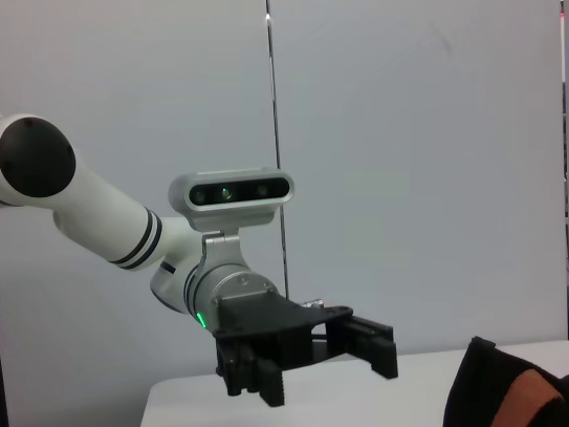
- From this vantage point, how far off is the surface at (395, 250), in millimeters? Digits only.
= 861
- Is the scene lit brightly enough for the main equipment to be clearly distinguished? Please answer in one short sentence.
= Yes, the lighting is adequate and the main equipment is clearly distinguishable.
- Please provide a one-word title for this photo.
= Robotics
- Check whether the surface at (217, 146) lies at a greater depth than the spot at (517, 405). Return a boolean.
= true
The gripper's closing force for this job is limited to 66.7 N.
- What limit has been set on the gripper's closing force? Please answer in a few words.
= 66.7 N
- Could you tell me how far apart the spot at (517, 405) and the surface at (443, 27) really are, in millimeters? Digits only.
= 602
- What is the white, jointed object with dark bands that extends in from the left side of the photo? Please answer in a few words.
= A robot arm
